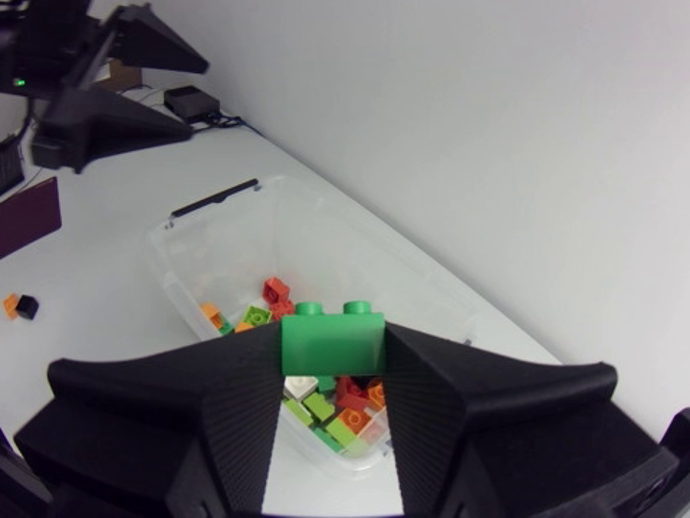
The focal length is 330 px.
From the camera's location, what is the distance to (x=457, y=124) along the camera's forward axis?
459mm

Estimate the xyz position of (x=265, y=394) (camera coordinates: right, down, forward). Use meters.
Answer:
(-0.021, 0.036, 0.080)

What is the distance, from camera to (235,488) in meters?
0.055

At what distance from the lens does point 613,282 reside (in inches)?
14.36

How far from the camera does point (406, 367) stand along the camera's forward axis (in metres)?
0.078

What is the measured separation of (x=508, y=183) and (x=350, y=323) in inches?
17.25

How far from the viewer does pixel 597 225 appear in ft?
1.173

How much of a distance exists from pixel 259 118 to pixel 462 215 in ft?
2.024

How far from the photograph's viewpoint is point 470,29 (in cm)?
36.2

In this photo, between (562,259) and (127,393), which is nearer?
(127,393)

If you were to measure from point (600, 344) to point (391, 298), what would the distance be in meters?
0.401

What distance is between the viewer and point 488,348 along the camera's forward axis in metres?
0.462

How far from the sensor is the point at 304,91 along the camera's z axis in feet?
2.177

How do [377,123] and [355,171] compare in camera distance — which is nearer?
[377,123]

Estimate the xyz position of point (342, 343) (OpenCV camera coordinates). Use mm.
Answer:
(-1, 27, 102)

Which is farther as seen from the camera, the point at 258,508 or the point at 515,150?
the point at 515,150

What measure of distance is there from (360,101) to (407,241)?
0.927ft

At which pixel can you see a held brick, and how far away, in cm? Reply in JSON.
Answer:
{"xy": [332, 343], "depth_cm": 10.2}
